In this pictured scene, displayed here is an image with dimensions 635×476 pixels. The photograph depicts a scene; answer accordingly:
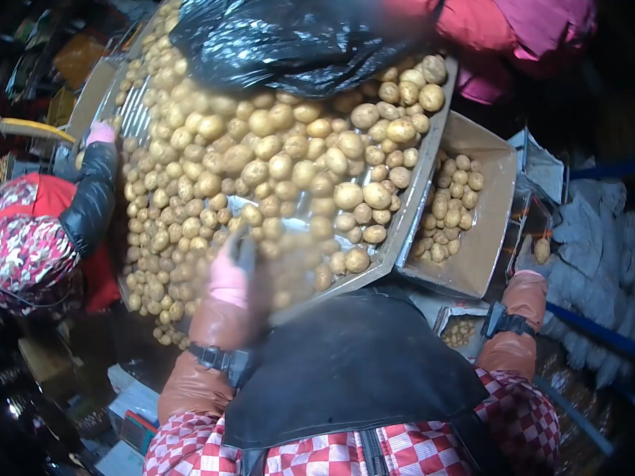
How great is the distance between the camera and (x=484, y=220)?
1.979 feet

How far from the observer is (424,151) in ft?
1.560

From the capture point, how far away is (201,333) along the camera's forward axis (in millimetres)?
347

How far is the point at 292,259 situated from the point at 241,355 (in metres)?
0.249

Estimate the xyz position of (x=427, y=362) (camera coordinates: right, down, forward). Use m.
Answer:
(0.118, 0.131, 0.214)

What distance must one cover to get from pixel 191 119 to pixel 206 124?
0.212ft

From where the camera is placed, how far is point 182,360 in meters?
0.322

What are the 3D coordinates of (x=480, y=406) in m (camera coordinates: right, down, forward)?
(0.149, 0.151, 0.142)

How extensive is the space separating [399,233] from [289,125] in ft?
1.049

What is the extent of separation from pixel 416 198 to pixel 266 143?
32.9 centimetres

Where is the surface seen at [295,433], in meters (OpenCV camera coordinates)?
(-0.015, 0.154, 0.146)

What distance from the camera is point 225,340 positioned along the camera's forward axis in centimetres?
35.0

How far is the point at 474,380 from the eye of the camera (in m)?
0.178

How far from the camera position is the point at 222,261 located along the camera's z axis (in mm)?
390

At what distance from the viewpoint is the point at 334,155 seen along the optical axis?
458 millimetres

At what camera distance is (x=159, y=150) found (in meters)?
0.464
